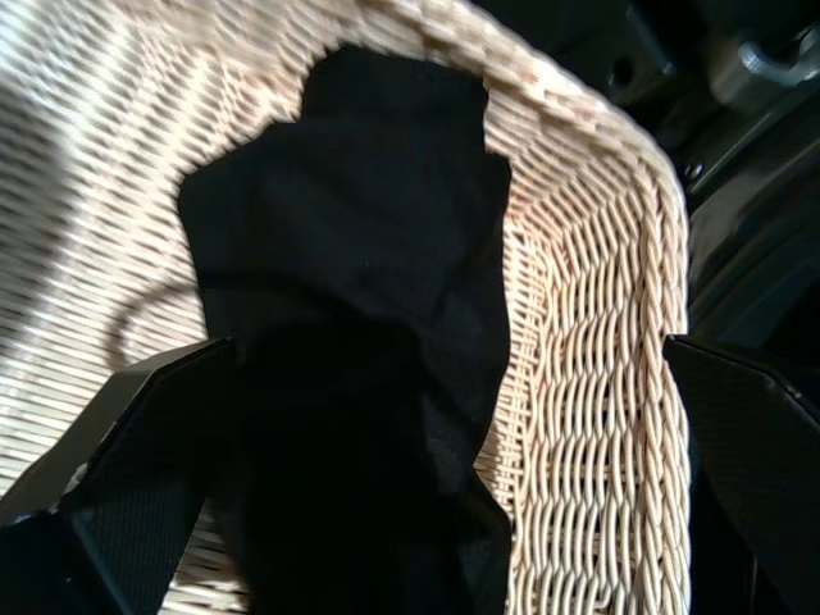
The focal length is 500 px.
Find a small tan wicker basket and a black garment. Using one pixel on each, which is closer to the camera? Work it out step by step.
Small tan wicker basket: at (126, 92), depth ≈ 17.1 cm
Black garment: at (337, 346), depth ≈ 13.8 cm
Depths: 13.8 < 17.1
Closer: black garment
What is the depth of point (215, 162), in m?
0.162
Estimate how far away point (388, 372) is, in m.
0.135
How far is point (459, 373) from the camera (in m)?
0.146
